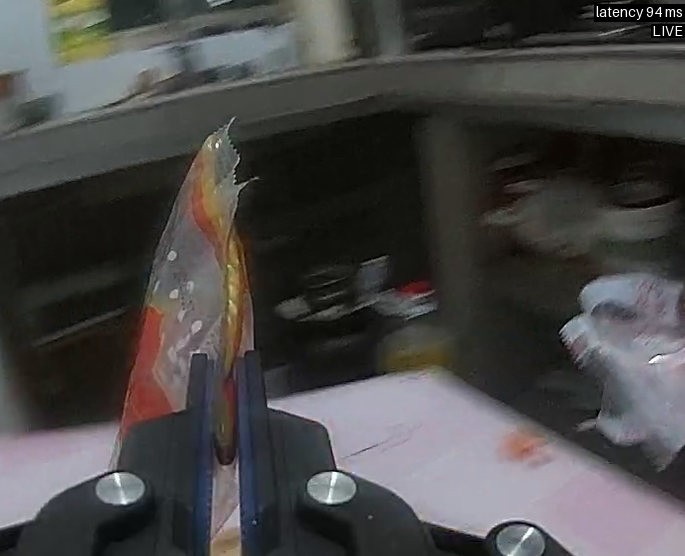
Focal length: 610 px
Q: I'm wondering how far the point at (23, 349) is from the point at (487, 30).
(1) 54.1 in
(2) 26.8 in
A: 1
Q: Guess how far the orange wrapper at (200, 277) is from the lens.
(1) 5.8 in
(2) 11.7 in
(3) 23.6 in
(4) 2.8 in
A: 1
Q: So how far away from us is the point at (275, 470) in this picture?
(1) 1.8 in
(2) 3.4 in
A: 2
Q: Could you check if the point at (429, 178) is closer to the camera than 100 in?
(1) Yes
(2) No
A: 1
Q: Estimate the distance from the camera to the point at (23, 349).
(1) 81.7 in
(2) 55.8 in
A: 2
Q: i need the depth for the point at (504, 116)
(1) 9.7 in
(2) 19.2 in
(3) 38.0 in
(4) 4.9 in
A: 3
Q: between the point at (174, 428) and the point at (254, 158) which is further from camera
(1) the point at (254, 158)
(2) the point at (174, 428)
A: 1
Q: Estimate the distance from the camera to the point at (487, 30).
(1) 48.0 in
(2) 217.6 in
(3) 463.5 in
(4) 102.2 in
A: 1
